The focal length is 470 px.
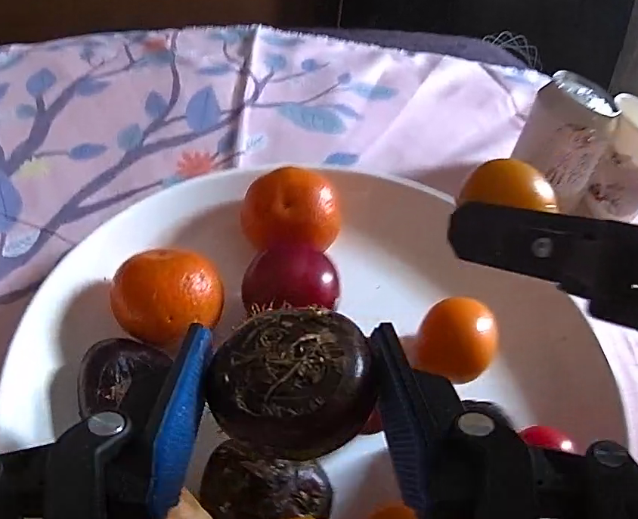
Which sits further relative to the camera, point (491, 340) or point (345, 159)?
point (345, 159)

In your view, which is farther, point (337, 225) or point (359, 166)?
point (359, 166)

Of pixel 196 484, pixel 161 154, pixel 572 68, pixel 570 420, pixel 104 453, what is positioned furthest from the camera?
pixel 572 68

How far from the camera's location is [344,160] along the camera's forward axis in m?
0.306

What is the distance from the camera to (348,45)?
0.434 meters

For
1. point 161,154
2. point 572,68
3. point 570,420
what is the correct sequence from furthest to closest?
1. point 572,68
2. point 161,154
3. point 570,420

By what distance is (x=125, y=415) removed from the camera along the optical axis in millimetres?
80

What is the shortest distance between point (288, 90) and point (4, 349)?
276 millimetres

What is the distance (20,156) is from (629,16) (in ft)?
5.160

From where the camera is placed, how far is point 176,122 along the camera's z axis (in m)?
0.299

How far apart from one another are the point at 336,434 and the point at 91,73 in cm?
35.0

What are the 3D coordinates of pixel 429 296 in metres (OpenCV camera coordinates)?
(0.057, 0.019, 0.233)

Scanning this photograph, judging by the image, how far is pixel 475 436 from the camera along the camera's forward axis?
7.6 cm

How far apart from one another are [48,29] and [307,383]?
101.4 cm

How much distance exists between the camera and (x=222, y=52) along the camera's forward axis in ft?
1.218

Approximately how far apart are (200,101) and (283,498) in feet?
0.904

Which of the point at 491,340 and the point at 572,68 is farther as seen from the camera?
the point at 572,68

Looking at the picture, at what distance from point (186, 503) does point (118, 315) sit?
8.0 cm

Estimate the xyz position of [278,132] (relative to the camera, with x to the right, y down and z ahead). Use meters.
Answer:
(-0.027, -0.087, 0.310)

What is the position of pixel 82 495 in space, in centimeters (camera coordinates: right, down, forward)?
(-3.5, 3.7, 5.8)

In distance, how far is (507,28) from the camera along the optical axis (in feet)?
3.388

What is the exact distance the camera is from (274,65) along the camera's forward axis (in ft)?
1.223

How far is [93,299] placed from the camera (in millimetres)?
178
